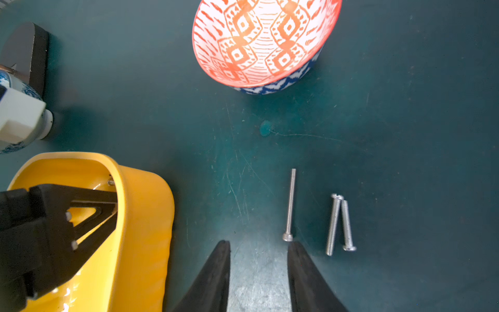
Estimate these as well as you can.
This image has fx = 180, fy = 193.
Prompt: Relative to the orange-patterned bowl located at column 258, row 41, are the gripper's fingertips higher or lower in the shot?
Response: lower

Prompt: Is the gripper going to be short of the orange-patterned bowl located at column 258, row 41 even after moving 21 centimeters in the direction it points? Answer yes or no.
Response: no

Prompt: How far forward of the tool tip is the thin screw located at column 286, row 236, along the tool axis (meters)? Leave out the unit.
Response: 0.04

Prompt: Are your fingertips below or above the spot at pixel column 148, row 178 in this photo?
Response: below

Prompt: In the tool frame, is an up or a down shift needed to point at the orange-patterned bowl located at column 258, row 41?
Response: up

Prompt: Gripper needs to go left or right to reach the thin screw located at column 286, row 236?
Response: right

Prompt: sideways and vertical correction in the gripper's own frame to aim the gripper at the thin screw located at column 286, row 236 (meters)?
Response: 0.03 to the right; 0.04 down

